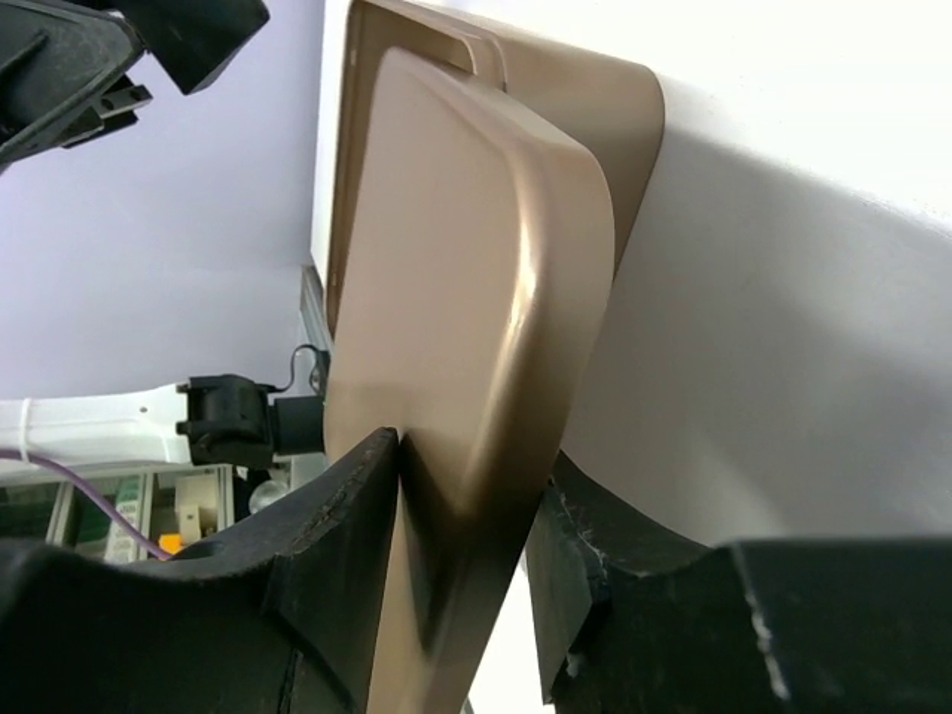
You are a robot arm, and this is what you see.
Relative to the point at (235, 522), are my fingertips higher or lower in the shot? higher
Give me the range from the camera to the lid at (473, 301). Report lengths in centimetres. 10.6 centimeters
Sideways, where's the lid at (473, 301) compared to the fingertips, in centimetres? 0.4 centimeters right
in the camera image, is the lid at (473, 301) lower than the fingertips no
